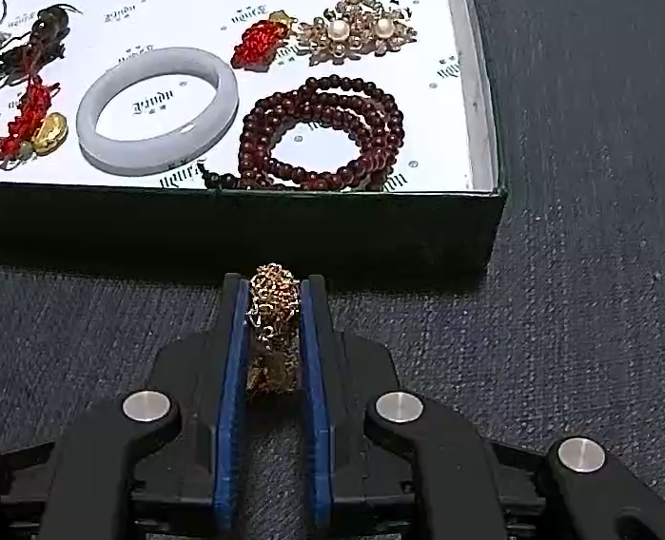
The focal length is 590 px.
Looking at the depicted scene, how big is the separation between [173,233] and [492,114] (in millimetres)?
101

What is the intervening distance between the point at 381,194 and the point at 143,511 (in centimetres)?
10.2

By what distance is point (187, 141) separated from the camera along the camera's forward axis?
207 mm

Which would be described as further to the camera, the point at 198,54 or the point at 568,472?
the point at 198,54

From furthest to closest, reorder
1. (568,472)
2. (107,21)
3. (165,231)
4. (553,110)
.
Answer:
(107,21), (553,110), (165,231), (568,472)

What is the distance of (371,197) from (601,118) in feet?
0.407

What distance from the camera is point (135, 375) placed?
164mm

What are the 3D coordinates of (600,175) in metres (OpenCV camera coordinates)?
(0.098, -0.030, 0.196)

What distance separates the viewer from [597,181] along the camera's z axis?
0.194 metres

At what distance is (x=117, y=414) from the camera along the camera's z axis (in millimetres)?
77

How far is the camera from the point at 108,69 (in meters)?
0.232

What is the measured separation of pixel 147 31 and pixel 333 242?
175mm

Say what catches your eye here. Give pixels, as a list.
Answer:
- gold bracelet (272, 325)

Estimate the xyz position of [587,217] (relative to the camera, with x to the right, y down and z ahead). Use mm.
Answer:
(86, -15, 185)

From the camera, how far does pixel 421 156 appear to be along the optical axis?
0.664 feet

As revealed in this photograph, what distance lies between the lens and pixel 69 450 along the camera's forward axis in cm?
7.0

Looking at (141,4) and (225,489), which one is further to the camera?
(141,4)

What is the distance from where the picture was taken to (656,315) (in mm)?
162
